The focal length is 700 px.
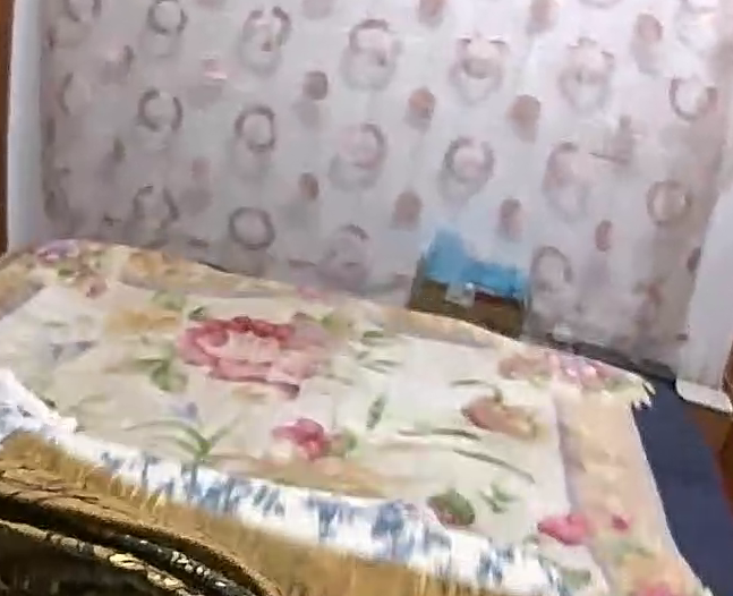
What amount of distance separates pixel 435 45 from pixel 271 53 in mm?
489

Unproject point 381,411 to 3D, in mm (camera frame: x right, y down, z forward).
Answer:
(24, 177, 1087)

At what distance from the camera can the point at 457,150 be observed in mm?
2060

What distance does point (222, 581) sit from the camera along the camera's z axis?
0.093m

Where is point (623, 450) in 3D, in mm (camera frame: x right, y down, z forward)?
(439, 238, 1106)

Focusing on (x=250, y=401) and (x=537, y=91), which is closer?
(x=250, y=401)

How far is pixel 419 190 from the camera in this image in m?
2.108

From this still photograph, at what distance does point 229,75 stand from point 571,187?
107.6cm

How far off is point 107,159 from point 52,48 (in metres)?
0.449

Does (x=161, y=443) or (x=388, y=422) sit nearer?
(x=161, y=443)

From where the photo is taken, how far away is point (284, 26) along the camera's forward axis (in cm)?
201.1

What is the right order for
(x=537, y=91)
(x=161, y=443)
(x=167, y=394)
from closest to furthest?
(x=161, y=443) < (x=167, y=394) < (x=537, y=91)

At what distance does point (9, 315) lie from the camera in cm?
113.7

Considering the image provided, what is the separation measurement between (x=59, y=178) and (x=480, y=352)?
5.376ft

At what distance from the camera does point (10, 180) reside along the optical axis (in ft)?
7.454

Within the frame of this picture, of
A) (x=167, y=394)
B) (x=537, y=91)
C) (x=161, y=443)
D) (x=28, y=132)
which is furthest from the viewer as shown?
(x=28, y=132)

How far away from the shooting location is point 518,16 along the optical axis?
6.278ft

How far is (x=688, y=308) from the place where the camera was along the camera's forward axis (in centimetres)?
203.4

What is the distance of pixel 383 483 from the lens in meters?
0.880

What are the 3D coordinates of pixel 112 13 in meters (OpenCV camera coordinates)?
(-0.777, -0.963, 2.050)

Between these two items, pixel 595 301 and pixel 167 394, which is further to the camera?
pixel 595 301

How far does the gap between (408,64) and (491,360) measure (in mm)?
1053

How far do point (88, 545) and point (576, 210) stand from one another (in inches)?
81.58
